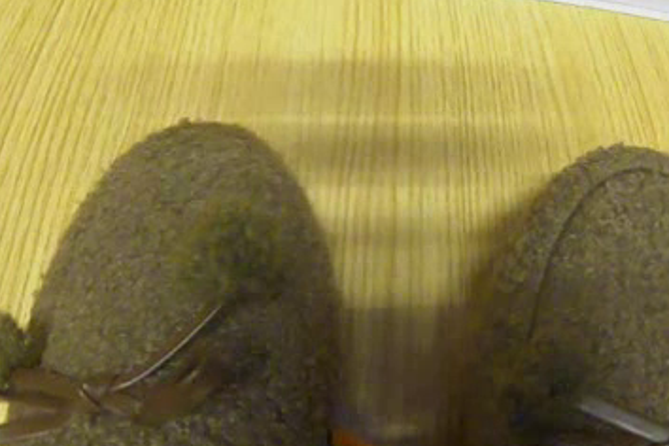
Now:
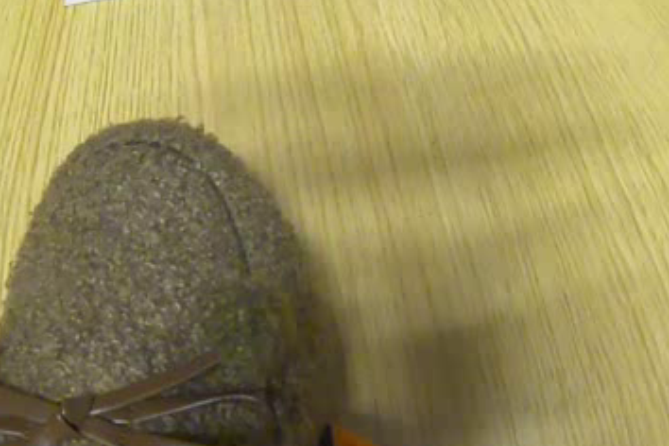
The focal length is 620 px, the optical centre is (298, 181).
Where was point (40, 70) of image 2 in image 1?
[382, 44]
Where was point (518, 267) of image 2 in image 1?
out of view
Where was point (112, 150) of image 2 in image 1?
[617, 173]
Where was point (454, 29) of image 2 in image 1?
out of view
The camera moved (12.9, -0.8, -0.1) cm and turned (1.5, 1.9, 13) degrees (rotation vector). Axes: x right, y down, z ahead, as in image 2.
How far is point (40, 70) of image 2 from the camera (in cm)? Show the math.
In image 1: (382, 44)
Lens distortion: too large to triangulate
Depth ≈ 26.1 cm
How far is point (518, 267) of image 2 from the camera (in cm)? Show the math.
In image 1: out of view, so can't triangulate
Depth ≈ 19.5 cm
